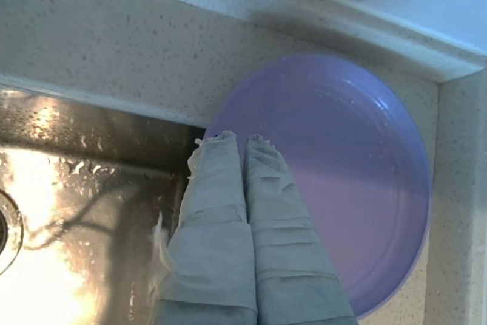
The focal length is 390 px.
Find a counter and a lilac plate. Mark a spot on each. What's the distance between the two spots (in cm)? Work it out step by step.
Counter: at (114, 49), depth: about 27.9 cm
Lilac plate: at (345, 152), depth: about 30.8 cm
Difference in the image plane: about 18.9 cm
Depth difference = 30.8 - 27.9 = 2.9 cm
Straight-line distance = sqrt(difference in the image plane^2 + depth difference^2) = sqrt(18.9^2 + 2.9^2) = 19.1 cm
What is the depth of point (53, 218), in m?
0.471
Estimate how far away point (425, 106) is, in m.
0.355
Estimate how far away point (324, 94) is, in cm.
30.0
